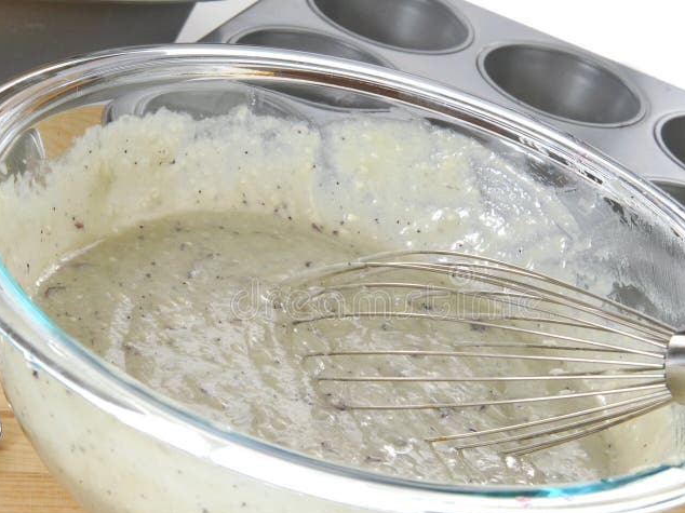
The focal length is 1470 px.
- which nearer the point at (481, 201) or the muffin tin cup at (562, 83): The point at (481, 201)
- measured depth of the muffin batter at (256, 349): 391 millimeters
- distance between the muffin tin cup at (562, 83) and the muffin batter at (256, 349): 255 millimeters
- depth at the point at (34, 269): 392 millimeters
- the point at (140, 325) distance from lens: 390 millimeters
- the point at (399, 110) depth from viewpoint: 426 millimeters
